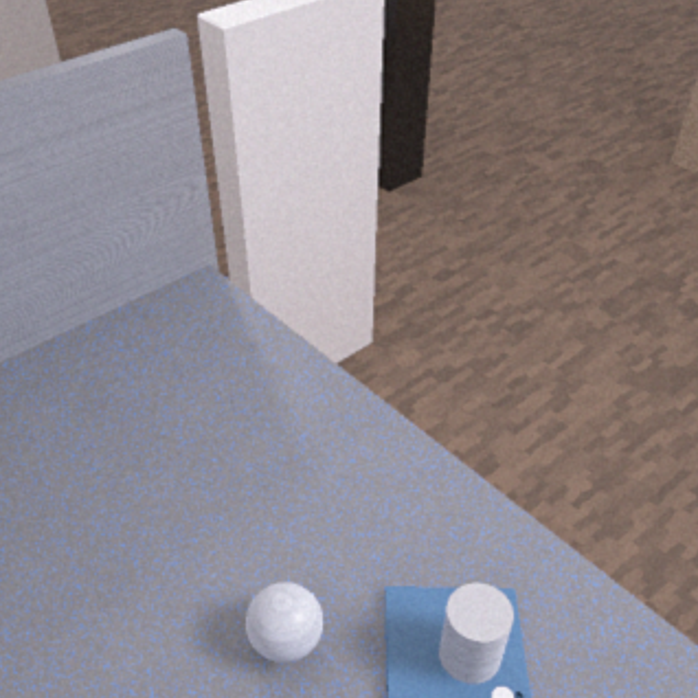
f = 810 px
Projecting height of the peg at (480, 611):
0.062 m
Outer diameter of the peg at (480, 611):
0.045 m
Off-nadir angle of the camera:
49 deg
